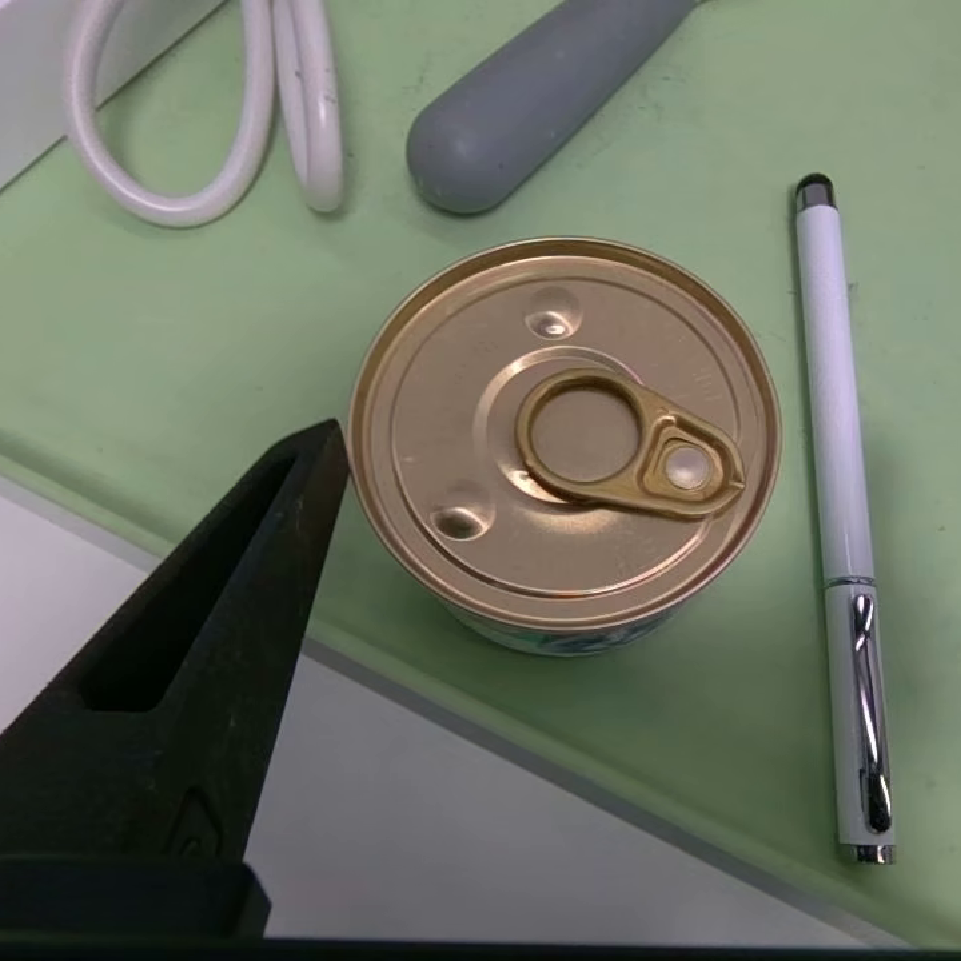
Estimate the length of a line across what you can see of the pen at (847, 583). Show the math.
True size ≈ 13.8 cm
Edge pixels: (817, 173), (868, 863)
Apparent size = sqrt((868 - 817)^2 + (863 - 173)^2) = 692 px
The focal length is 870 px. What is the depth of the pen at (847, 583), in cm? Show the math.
Depth = focal length * true size / apparent size = 870 * 13.8 / 692 = 17.3 cm
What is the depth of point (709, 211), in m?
0.193
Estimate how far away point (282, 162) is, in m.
0.192
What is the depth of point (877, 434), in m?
0.175
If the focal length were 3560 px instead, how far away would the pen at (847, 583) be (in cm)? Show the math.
Depth = focal length * true size / apparent size = 3560 * 13.8 / 692 = 71.0 cm
